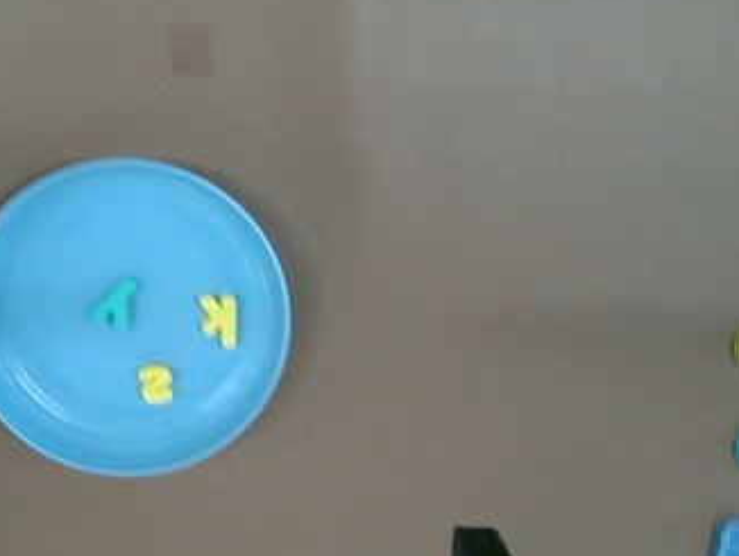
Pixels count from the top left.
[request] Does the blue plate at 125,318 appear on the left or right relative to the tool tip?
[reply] left
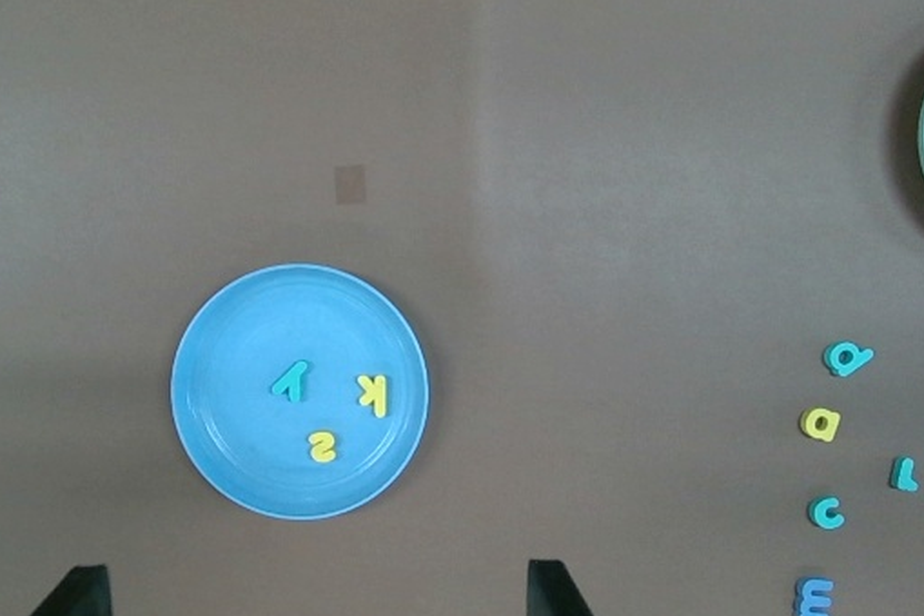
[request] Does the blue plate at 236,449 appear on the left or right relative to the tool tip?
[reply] left
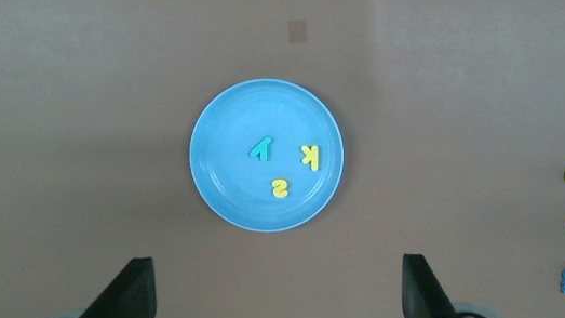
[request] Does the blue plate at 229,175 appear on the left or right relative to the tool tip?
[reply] left
